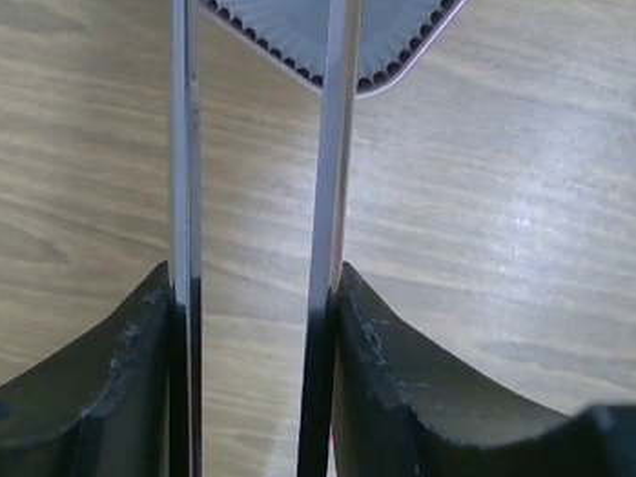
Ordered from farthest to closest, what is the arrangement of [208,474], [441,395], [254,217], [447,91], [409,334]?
[208,474], [254,217], [447,91], [409,334], [441,395]

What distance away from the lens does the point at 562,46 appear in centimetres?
24.9

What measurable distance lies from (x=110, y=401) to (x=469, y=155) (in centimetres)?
20.9

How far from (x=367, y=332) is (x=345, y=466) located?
32mm

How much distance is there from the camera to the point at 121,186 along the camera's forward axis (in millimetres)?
271

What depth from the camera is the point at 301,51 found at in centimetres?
21.8

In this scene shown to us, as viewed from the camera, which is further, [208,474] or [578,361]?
[208,474]

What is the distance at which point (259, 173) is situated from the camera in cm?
26.9

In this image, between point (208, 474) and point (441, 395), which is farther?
point (208, 474)

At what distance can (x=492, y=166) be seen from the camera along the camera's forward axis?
0.268 metres

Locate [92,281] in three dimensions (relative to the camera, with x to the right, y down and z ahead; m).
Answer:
(-0.093, 0.018, 0.289)

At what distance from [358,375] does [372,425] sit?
12mm

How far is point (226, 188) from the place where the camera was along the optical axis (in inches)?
10.69

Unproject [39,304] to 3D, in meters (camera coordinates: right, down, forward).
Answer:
(-0.118, 0.028, 0.294)

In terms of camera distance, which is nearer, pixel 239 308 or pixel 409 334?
pixel 409 334

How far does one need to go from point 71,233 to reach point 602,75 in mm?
208

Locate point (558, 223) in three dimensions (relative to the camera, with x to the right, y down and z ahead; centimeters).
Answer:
(9.1, -0.6, 27.8)

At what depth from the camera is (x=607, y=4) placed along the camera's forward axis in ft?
0.797

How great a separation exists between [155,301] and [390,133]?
0.162m

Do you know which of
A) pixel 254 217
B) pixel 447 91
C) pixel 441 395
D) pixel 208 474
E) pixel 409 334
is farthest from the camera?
pixel 208 474

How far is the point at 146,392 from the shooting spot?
0.099 m

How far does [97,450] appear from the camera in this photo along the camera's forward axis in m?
0.071
